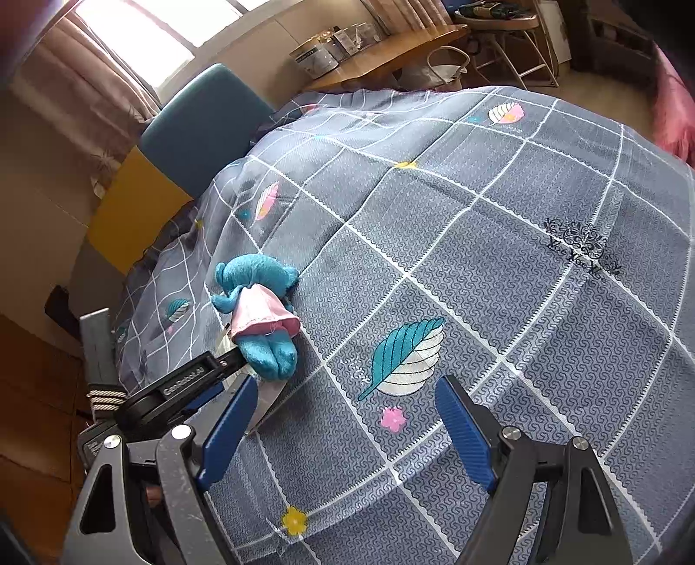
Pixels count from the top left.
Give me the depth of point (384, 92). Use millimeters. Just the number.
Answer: 510
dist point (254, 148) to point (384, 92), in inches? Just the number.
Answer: 13.8
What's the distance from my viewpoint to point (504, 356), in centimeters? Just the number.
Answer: 15.4
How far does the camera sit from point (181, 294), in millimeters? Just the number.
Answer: 518
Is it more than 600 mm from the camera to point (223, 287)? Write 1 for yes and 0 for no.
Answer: 0
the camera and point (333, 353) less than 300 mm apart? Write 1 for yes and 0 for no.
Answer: 1
